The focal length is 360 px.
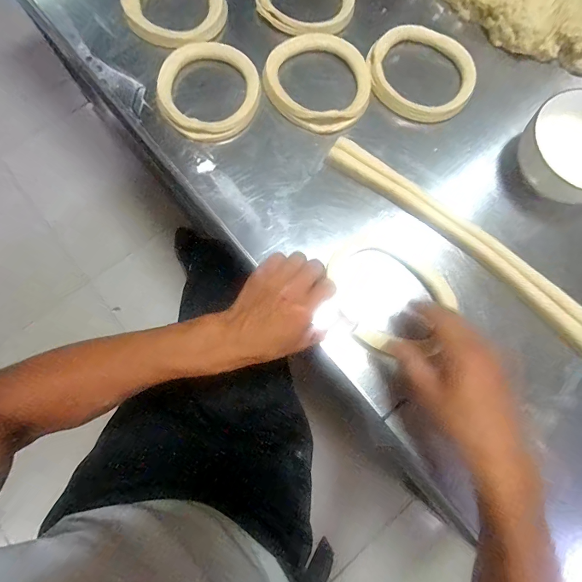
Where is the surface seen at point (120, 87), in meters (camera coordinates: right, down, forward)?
(-0.225, -0.268, 0.476)

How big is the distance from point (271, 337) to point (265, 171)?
228 mm

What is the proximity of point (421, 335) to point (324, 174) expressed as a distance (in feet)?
0.79

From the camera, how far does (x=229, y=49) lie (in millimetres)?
487

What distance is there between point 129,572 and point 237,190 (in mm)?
394

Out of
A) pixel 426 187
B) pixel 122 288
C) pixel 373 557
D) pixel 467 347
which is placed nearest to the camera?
pixel 467 347

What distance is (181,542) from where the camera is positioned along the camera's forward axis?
1.166ft

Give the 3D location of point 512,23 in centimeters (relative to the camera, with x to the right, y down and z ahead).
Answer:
(30.9, -37.3, 50.3)

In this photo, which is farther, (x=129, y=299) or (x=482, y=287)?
(x=129, y=299)

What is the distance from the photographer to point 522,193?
497mm

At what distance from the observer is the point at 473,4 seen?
1.712 feet

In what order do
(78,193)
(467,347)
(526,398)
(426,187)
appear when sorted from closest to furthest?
(467,347) < (526,398) < (426,187) < (78,193)

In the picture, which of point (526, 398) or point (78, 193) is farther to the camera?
point (78, 193)

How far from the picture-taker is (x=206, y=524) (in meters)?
0.40

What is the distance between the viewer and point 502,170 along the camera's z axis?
1.630 feet

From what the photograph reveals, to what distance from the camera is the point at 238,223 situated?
44.3cm

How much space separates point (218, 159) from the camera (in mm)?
461

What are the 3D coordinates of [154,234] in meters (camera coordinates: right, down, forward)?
(-0.487, -0.203, 1.289)

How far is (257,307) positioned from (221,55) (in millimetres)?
370

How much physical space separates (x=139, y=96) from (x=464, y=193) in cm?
45.5

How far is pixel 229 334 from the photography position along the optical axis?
0.36 metres

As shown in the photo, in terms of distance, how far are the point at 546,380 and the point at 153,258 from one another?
1211mm

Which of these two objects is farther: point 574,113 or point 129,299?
point 129,299
